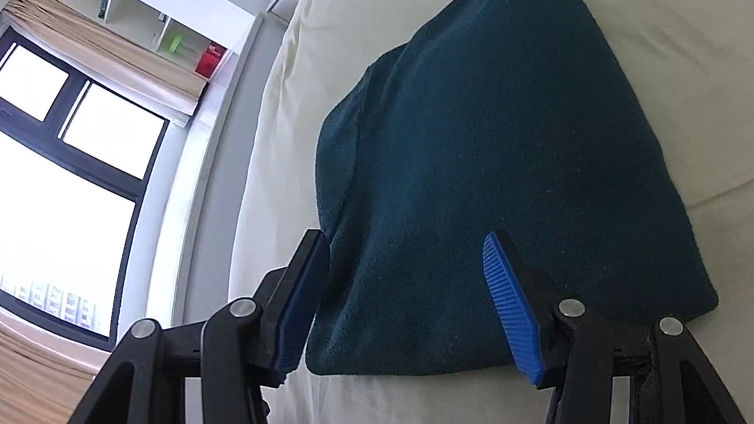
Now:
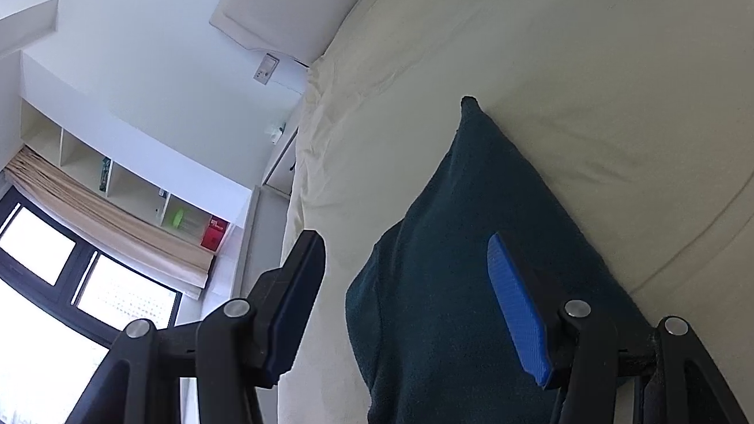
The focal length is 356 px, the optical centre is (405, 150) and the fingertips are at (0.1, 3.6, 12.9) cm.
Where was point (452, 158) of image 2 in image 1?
out of view
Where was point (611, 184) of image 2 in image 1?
[681, 64]
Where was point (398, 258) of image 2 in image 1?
[393, 85]
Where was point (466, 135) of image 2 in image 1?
out of view
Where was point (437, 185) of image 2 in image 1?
[459, 7]
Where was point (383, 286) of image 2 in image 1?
[367, 117]
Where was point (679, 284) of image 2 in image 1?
[744, 222]
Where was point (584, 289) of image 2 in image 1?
[627, 177]
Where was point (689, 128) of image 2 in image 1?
out of view
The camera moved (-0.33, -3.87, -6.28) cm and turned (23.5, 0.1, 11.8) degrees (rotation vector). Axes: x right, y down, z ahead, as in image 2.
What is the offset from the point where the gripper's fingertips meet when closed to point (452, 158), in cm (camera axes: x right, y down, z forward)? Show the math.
Match in image 1: out of view, so can't triangulate
Estimated depth ≈ 37.9 cm
Right of the camera = (x − centre x) × depth / focal length = (452 − 405) × 37.9 / 356 = 5.0 cm
Down from the camera = (y − centre y) × depth / focal length = (158 − 150) × 37.9 / 356 = 0.9 cm
Offset = (right, down, depth) − fingertips = (5.0, 0.9, 37.9) − (0.1, 3.6, 12.9) = (4.9, -2.7, 25.0) cm
Would the fingertips close on that exact spot? no
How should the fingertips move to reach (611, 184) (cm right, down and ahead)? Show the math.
Match in image 1: (681, 64)
Lens distortion: too large to triangulate
Estimated depth ≈ 22.1 cm
Right of the camera ≈ 14.7 cm
Down from the camera ≈ 2.4 cm
Offset = (right, down, depth) − fingertips = (14.7, 2.4, 22.1) − (0.1, 3.6, 12.9) = (14.6, -1.2, 9.2) cm
Would the fingertips close on that exact spot? no
